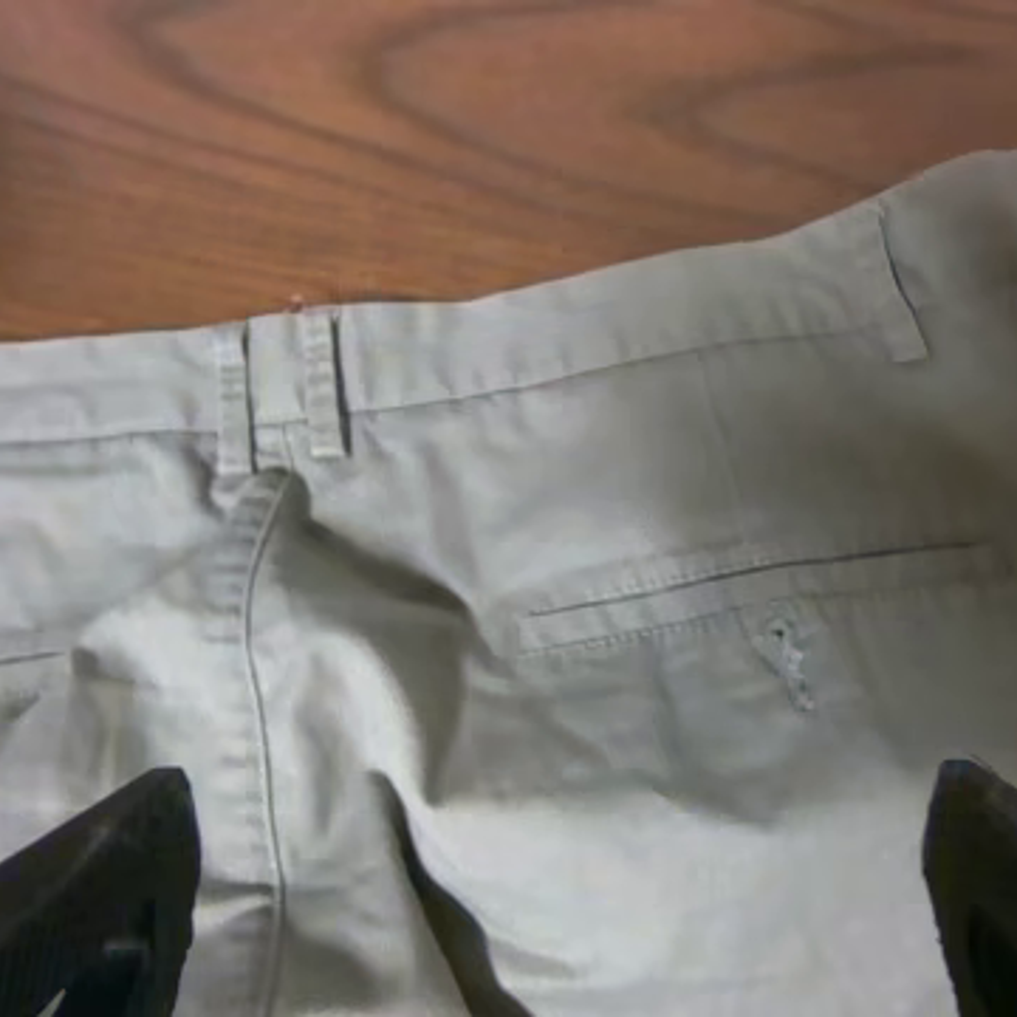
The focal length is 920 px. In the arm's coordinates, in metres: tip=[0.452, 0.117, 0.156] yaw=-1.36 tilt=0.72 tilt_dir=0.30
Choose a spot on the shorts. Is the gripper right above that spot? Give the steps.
Shorts: pixel (557, 577)
Spot straight below the gripper: (600, 805)
Offset right in the image ≈ -0.012 m
Offset up in the image ≈ 0.063 m
Image right, in the arm's axes = (cos(yaw), sin(yaw)) = (cos(-1.36), sin(-1.36)) = (0.209, -0.978)
Image up, in the arm's axes = (-sin(yaw), cos(yaw)) = (0.978, 0.209)
Move = offset right × image right + offset up × image up = -0.012 × (0.209, -0.978) + 0.063 × (0.978, 0.209) = (0.059, 0.025) m
Goal = tip + move = (0.452, 0.117) + (0.059, 0.025) = (0.511, 0.142) m
Distance to move = √(0.059² + 0.025²) = 0.064 m
Lined up (within 0.02 m)? 0.064 ≥ 0.02, so no
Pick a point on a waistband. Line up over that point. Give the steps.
Waistband: pixel (953, 235)
Spot straight below the gripper: (600, 805)
Offset right in the image ≈ 0.111 m
Offset up in the image ≈ 0.167 m
Image right, in the arm's axes = (cos(yaw), sin(yaw)) = (cos(-1.36), sin(-1.36)) = (0.209, -0.978)
Image up, in the arm's axes = (-sin(yaw), cos(yaw)) = (0.978, 0.209)
Move = offset right × image right + offset up × image up = 0.111 × (0.209, -0.978) + 0.167 × (0.978, 0.209) = (0.187, -0.074) m
Goal = tip + move = (0.452, 0.117) + (0.187, -0.074) = (0.639, 0.043) m
Distance to move = √(0.187² + (-0.074)²) = 0.201 m
Lined up before moving (within 0.02 m)? 0.201 ≥ 0.02, so no
